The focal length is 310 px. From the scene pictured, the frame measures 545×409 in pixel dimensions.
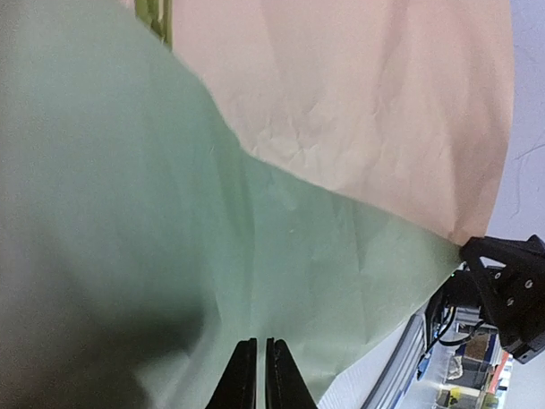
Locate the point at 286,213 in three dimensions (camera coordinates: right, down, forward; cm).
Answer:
(0.7, 0.4, 14.7)

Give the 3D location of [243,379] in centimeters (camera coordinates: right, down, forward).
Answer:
(-0.7, 4.5, 6.9)

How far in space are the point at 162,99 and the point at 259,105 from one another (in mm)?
46

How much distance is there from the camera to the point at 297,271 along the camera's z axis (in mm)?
150

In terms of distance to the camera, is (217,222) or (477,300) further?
(477,300)

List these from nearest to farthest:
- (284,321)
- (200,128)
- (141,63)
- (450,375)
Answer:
(141,63), (200,128), (284,321), (450,375)

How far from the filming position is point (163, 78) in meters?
0.098

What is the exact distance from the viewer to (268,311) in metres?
0.139

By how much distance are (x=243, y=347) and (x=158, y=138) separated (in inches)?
2.96

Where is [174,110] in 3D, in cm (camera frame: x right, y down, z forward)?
(-3.6, -3.4, 10.3)

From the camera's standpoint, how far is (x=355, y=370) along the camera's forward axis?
24.5 centimetres

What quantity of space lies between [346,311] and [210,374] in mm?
84

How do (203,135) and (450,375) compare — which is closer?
(203,135)

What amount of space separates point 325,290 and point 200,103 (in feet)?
0.370

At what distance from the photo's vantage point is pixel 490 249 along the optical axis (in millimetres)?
189

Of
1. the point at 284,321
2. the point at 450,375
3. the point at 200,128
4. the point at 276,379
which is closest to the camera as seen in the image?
the point at 276,379

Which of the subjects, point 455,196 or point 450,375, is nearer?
point 455,196

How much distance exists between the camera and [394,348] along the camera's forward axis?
0.320m

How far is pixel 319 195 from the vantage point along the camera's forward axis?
0.162 m

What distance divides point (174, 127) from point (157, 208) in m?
0.030

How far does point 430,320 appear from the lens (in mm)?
373

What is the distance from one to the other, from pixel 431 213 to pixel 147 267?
7.60 inches

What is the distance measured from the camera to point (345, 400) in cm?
23.6
